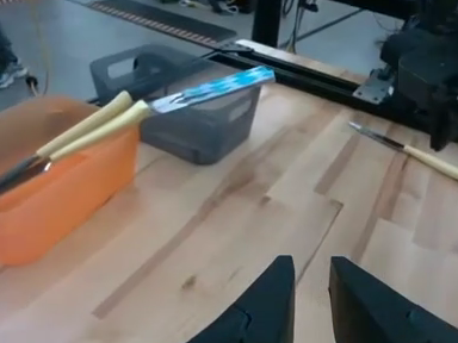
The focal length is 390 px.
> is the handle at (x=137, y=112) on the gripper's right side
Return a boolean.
false
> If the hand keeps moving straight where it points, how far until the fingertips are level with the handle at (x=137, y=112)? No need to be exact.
Projected onto the approach axis, the distance from the fingertips to the handle at (x=137, y=112) comes to 317 mm.
